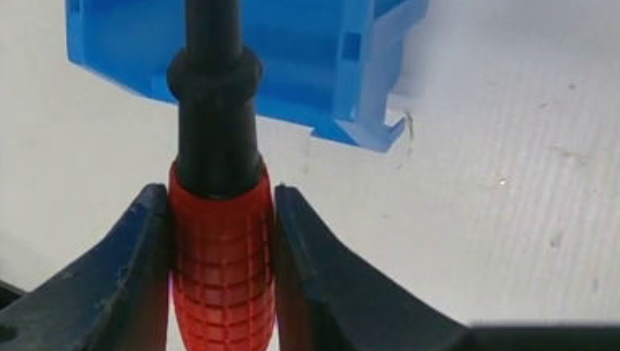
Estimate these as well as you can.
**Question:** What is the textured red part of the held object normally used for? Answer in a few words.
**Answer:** Gripping it by hand

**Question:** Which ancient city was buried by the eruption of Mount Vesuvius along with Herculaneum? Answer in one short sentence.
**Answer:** Pompeii was buried along with Herculaneum.

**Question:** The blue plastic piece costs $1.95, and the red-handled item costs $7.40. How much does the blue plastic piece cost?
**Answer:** The blue plastic piece costs $1.95.

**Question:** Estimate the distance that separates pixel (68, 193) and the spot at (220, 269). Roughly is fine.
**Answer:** around 43 centimetres

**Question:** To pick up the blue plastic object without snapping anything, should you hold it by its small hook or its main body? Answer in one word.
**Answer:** Body

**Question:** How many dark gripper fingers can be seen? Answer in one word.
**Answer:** Two

